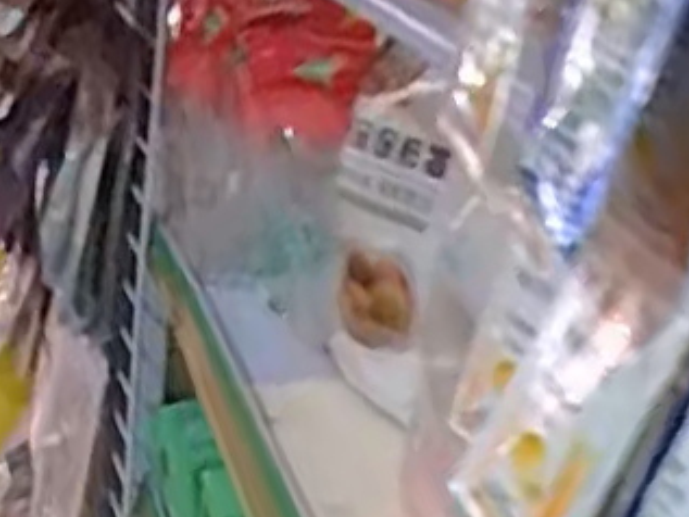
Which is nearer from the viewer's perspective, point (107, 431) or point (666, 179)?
point (666, 179)

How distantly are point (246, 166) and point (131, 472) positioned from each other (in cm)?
34.6

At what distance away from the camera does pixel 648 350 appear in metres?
0.25

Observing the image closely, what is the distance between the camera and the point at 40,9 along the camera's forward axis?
1007 millimetres

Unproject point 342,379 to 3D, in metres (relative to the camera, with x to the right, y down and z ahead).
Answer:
(-0.001, 0.072, 0.794)

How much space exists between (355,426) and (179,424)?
315mm

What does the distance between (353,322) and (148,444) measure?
1.383ft

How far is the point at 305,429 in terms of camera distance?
802 millimetres

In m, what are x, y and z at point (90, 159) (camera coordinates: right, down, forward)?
(-0.196, -0.076, 1.031)

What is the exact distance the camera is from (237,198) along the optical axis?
0.92m

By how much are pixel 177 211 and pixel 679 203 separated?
0.78 meters

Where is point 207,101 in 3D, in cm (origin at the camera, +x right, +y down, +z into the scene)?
(-9.3, -10.7, 91.4)

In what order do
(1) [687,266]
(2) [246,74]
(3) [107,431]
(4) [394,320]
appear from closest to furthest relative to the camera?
(1) [687,266] → (4) [394,320] → (2) [246,74] → (3) [107,431]

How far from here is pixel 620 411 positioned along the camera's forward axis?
0.25 metres

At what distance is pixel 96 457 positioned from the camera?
1.16 metres

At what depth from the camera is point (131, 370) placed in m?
1.06

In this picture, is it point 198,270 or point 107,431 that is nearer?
point 198,270

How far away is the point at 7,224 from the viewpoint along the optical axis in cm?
134.5

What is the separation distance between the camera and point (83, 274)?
1.06 metres

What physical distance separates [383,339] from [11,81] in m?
0.57

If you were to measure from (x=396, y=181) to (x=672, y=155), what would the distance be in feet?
1.58

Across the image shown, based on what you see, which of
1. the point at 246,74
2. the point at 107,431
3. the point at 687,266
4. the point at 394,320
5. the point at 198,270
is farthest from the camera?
the point at 107,431

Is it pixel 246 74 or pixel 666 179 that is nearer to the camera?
pixel 666 179
